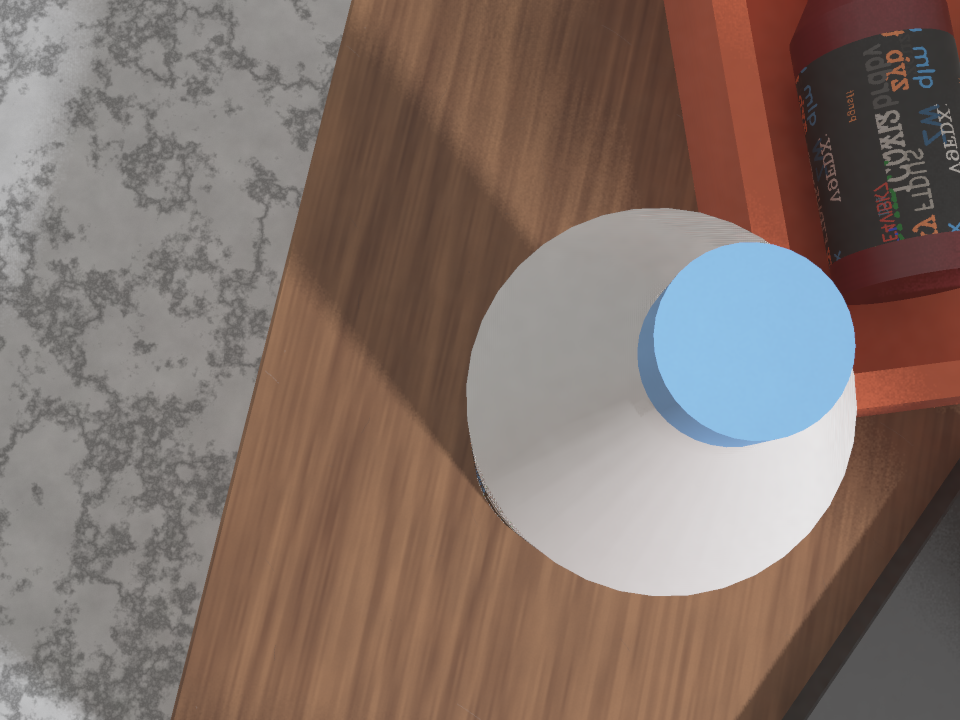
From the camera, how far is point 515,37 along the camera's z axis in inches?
19.18

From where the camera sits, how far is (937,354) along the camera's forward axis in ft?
1.516

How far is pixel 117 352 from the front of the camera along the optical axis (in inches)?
42.38

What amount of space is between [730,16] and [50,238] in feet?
2.913

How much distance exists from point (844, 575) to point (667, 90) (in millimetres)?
238

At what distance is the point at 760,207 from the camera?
398 millimetres

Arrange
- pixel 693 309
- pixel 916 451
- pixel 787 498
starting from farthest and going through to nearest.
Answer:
pixel 916 451 > pixel 787 498 > pixel 693 309

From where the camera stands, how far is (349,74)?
0.485 m

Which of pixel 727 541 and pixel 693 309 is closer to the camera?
pixel 693 309

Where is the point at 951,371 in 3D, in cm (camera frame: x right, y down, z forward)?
(18.0, 0.4, 38.8)

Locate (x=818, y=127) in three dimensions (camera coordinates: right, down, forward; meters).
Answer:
(0.145, -0.100, 0.434)

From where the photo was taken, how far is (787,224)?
0.471m

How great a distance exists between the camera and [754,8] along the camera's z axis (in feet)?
1.594

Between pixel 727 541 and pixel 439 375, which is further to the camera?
pixel 439 375

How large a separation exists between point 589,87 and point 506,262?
0.309ft

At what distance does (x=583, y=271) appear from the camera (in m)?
0.206

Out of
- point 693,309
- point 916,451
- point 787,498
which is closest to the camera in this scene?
point 693,309

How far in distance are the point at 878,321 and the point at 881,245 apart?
65 millimetres

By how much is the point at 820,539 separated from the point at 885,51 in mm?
210

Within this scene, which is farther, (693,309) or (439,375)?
(439,375)

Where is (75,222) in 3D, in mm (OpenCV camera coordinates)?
(-437, -149, 1097)

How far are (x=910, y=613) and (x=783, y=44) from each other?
10.46 inches

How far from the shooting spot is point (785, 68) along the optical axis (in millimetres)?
482
